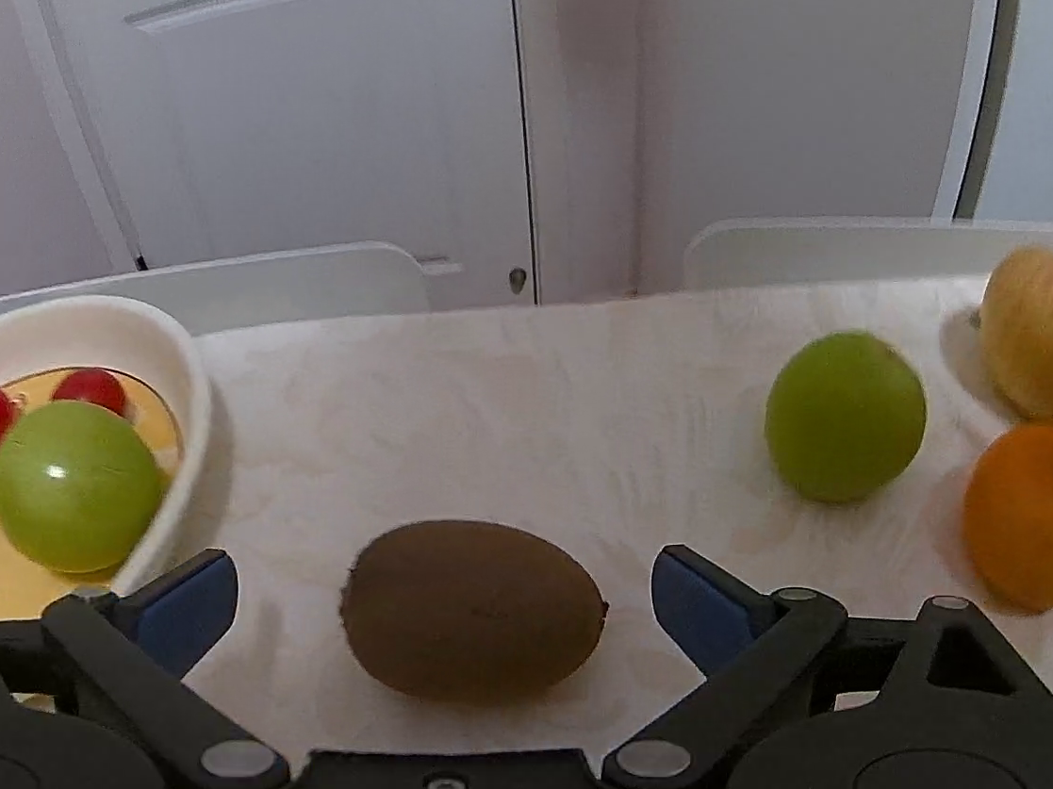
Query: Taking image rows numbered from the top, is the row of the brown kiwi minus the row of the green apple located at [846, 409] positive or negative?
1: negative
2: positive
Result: 2
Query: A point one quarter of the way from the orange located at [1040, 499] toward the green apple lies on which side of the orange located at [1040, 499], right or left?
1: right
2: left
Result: 2
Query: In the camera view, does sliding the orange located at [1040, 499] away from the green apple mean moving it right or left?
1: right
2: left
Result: 1
